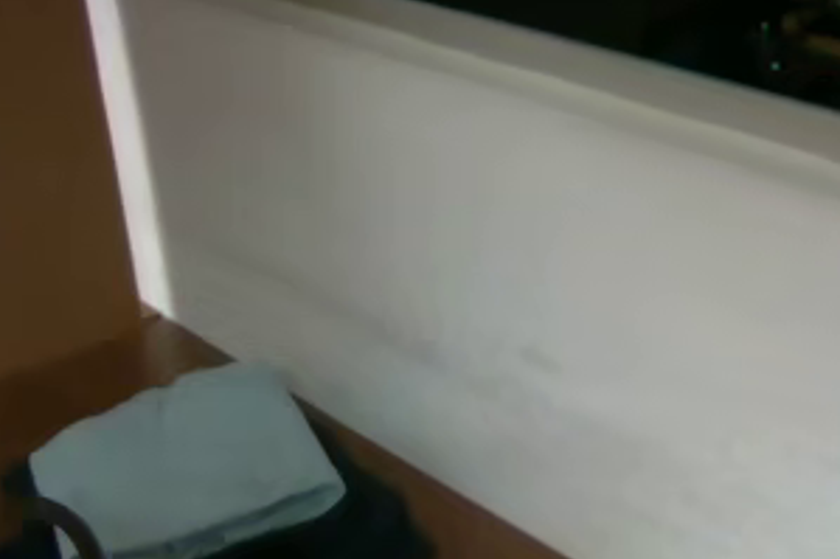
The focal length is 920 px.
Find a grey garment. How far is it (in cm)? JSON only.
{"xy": [189, 470], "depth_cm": 69.8}
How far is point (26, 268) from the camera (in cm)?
88.1
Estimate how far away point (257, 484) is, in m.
0.692
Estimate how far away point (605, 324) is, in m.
0.635
